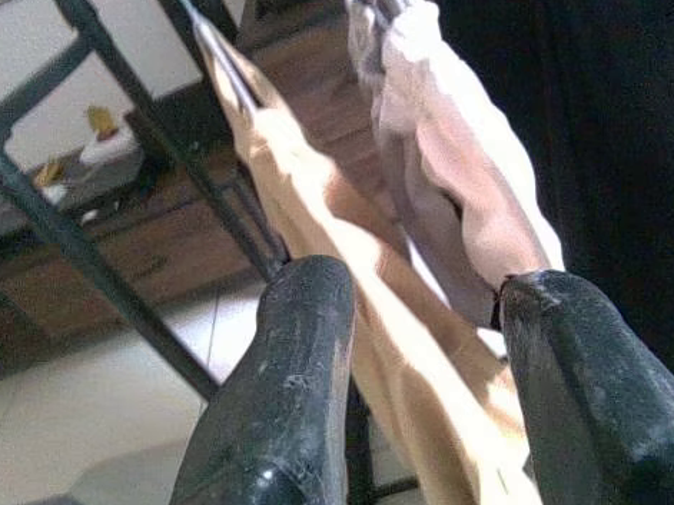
Input: How far does the camera sit from the surface at (348, 319)?
Output: Estimated at 8.6 centimetres.
Input: How far away from the viewer does the surface at (544, 285) sit?
Output: Its depth is about 8.5 centimetres.
Input: Is the separation between the surface at (198, 173) and the camera under 50 centimetres? Reply YES or NO.
Output: NO
Input: how far past the surface at (668, 395) is the surface at (108, 136), depth-wise
Output: Roughly 115.3 centimetres.
